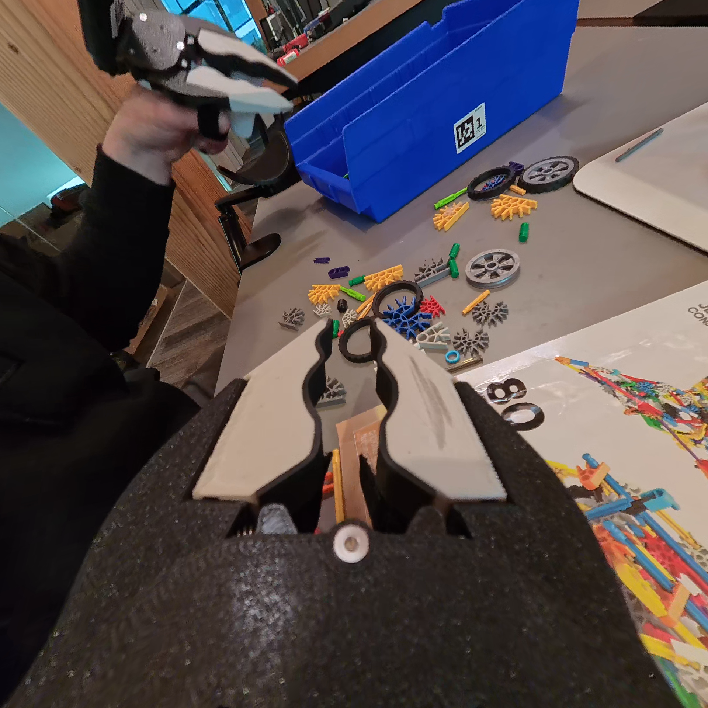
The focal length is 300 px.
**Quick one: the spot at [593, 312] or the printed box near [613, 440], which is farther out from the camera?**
the spot at [593, 312]

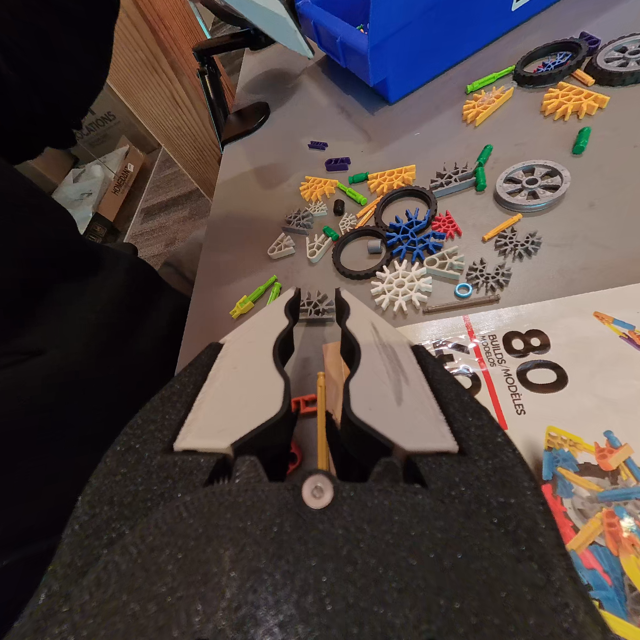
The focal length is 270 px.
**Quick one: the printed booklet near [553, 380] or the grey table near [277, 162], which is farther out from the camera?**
the grey table

